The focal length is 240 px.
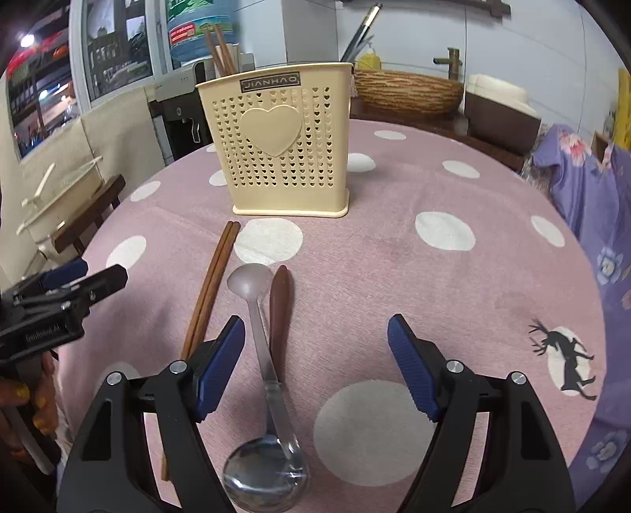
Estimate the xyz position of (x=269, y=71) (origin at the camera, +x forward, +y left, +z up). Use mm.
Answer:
(152, 38, 148)

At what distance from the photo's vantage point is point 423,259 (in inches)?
7.98

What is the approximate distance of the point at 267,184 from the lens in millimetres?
242

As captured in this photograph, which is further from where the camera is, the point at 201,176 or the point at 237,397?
the point at 201,176

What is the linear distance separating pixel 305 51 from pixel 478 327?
1.022 m

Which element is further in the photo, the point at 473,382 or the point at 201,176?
the point at 201,176

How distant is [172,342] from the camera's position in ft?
0.511

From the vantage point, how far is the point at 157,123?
29.69 inches

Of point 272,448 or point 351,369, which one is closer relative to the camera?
point 272,448

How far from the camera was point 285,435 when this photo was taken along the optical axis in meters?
0.103

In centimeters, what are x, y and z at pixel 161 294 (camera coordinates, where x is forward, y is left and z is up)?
(19.0, 14.3, -3.7)

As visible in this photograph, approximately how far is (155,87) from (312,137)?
96.1 centimetres

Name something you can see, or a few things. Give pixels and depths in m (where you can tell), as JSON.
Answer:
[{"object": "basin", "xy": [406, 91], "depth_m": 0.536}, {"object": "brown handle", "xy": [278, 315], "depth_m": 0.165}, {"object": "purple floral cloth", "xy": [592, 189]}, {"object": "cream perforated utensil holder", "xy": [284, 142], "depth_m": 0.201}, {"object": "clear plastic spoon", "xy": [256, 315]}]

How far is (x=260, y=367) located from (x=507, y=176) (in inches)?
19.26

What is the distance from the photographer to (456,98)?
0.538 m

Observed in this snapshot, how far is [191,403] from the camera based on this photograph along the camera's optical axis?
0.058 metres

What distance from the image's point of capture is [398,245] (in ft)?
0.712

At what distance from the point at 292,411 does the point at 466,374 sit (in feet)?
0.333
